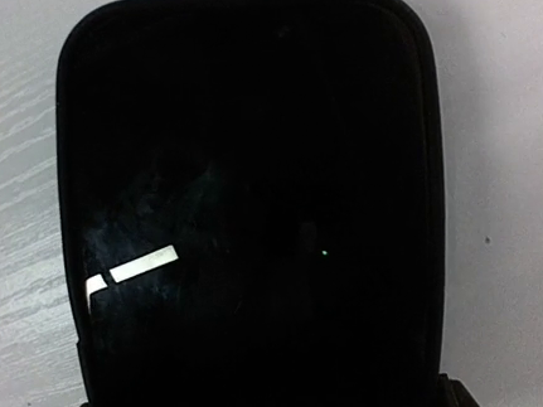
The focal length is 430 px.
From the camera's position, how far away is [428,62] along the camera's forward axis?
86mm

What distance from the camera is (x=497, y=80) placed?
0.093 meters

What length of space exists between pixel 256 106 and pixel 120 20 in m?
0.034

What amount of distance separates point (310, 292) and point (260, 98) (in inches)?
1.55

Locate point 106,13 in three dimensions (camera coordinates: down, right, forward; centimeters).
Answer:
(-4.0, -3.4, 8.1)

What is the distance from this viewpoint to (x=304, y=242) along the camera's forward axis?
0.084 metres

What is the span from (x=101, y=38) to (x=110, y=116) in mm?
17

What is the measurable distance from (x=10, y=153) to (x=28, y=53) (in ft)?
0.077

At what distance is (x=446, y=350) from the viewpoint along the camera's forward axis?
0.097 metres

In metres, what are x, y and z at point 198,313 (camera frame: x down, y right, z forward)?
(0.022, -0.014, 0.084)

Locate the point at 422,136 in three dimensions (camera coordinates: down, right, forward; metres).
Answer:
(-0.014, 0.031, 0.085)

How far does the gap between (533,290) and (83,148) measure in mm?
114

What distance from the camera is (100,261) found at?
0.283ft

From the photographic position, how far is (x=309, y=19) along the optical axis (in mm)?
82

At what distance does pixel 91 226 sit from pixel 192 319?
29 millimetres

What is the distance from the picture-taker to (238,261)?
0.084 metres

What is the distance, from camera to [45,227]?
0.088 m

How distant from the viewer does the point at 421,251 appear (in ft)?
0.281
